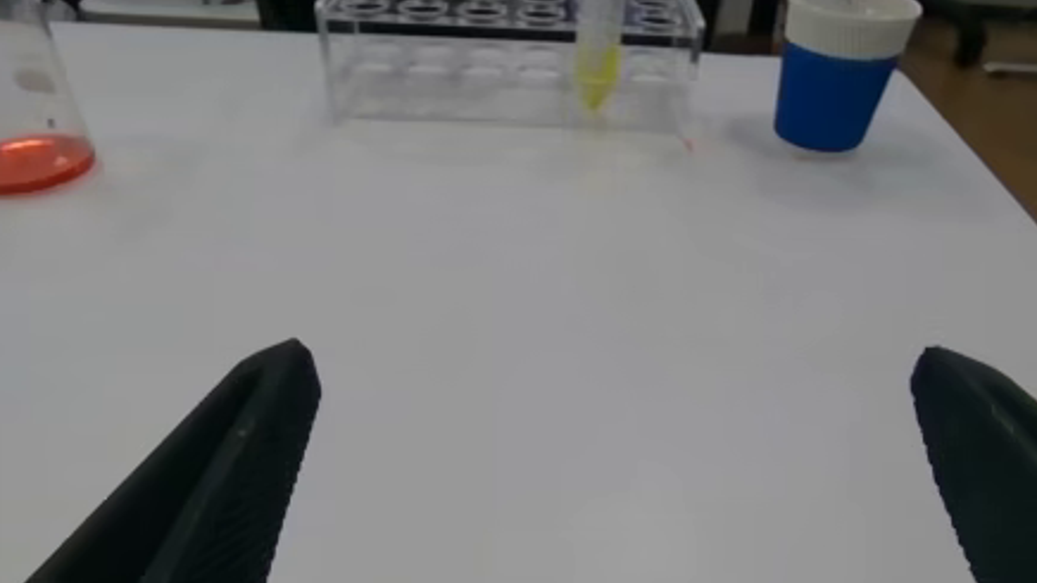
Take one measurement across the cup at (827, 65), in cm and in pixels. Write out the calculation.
Actual size ≈ 6.3 cm
Opposite edges: (783, 61), (889, 72)
Size in pixels = √((889 - 783)² + (72 - 61)²) = 107 px
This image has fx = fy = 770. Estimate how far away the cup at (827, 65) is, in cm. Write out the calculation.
Depth = focal length · actual size / size in pixels = 770 · 6.3 / 107 = 45.3 cm
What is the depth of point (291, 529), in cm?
27.0
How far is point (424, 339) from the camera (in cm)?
35.1
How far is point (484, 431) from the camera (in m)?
0.309
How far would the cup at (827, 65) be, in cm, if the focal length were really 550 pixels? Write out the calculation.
Depth = focal length · actual size / size in pixels = 550 · 6.3 / 107 = 32.4 cm
